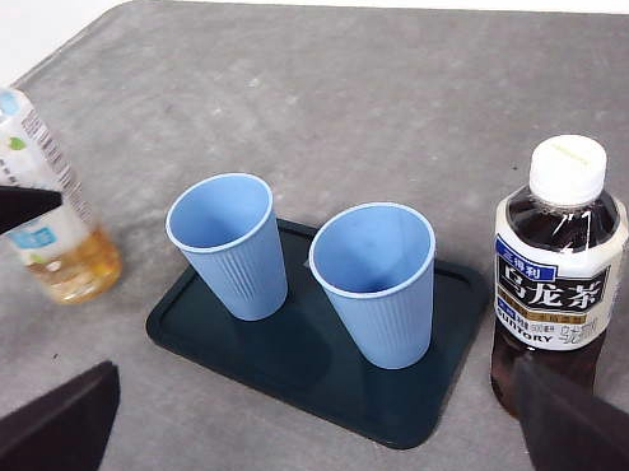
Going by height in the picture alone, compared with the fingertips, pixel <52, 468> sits lower.
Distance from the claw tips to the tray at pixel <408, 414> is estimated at 29.8cm.
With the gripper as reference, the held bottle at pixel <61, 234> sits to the left.
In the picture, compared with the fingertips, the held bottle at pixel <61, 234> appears higher.
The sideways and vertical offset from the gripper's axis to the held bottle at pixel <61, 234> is 20.7cm left and 9.4cm down.
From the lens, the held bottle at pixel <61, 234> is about 46.8cm away.
